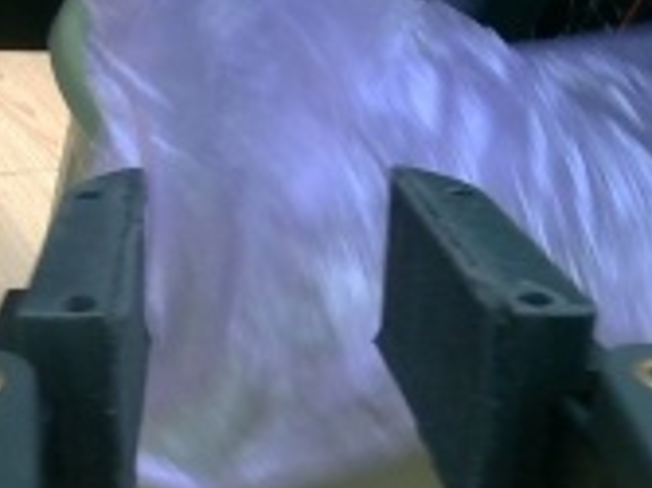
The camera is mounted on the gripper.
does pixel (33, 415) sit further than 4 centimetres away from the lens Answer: Yes
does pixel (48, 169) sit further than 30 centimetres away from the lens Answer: Yes
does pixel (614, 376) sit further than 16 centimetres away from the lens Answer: No
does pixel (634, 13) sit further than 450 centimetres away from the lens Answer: No
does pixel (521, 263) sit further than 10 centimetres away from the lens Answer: No
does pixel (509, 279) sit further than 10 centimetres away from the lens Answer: No
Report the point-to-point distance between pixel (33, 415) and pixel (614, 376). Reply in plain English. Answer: The actual distance between pixel (33, 415) and pixel (614, 376) is close to 4.6 centimetres.
